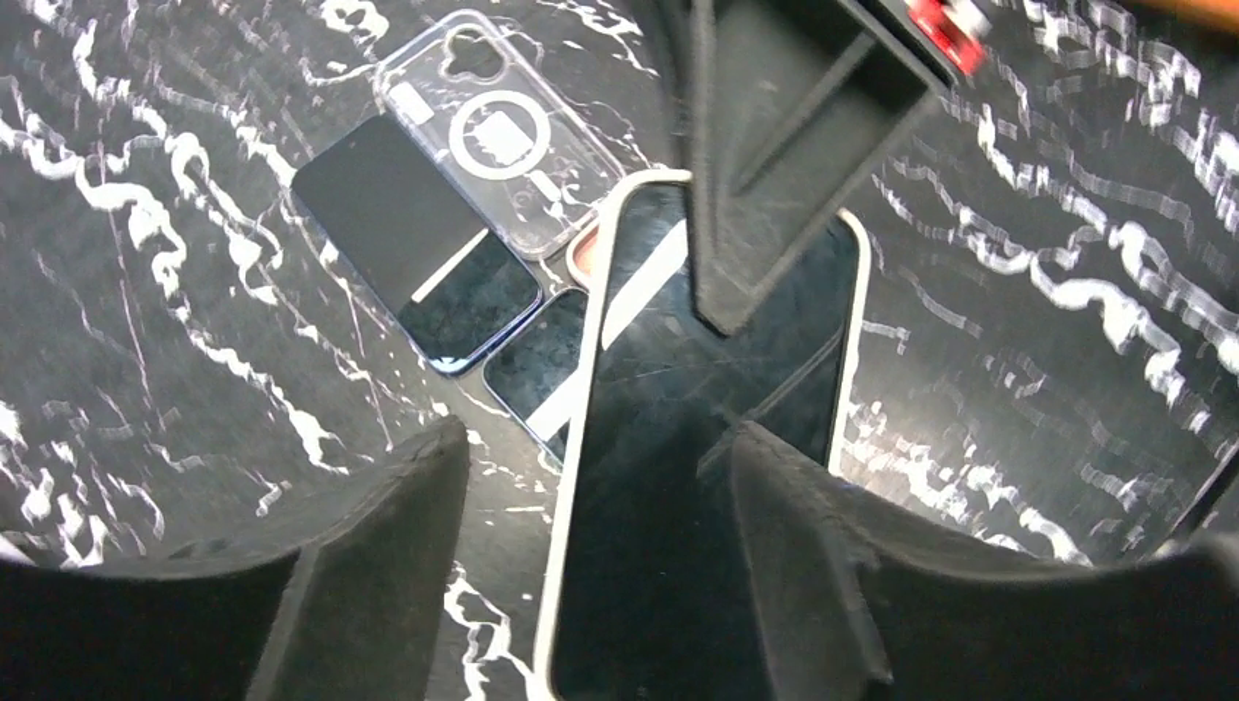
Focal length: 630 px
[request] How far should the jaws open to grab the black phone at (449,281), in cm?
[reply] My estimate is 6.8 centimetres.
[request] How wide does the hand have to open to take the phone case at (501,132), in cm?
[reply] That'd be about 7.9 centimetres.
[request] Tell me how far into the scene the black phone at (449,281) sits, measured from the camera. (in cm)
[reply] Roughly 33.1 centimetres.
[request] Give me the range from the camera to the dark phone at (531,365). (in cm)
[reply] Estimated at 32.0 centimetres.
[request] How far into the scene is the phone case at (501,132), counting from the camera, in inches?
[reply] The depth is 14.1 inches.
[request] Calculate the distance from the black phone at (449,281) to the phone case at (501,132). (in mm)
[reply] About 95 millimetres, straight-line.
